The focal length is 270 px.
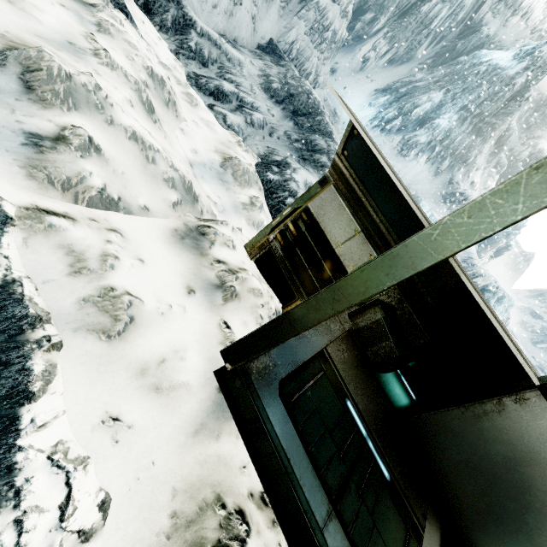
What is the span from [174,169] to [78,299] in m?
3.64

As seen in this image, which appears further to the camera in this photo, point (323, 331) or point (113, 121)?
point (113, 121)

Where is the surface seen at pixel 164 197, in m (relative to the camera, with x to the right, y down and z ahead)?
(-2.19, -1.53, 5.48)

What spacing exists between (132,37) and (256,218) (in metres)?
6.07

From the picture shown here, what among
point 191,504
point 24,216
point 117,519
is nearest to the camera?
point 117,519

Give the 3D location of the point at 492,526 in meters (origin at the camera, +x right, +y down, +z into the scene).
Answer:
(2.08, 2.40, 2.60)

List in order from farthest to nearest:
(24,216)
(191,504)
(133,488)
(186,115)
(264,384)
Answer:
(186,115) > (24,216) > (191,504) > (133,488) > (264,384)

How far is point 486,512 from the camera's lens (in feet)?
8.59

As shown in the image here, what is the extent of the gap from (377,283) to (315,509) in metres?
1.61

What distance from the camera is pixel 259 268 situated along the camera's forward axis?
6383 millimetres

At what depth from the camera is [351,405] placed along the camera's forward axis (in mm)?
2641

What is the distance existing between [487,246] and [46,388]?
1791 inches

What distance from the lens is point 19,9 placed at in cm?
492

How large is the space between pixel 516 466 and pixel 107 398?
13.1 feet

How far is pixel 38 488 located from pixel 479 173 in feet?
135

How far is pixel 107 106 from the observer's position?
192 inches

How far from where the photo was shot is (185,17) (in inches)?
445

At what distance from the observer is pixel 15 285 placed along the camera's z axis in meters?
2.79

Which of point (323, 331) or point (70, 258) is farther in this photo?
point (70, 258)

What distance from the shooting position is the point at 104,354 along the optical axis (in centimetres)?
312

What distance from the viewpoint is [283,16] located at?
1770 cm

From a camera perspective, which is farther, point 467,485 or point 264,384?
point 467,485

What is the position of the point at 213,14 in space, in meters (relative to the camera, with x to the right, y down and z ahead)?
(-3.10, -13.29, 14.05)
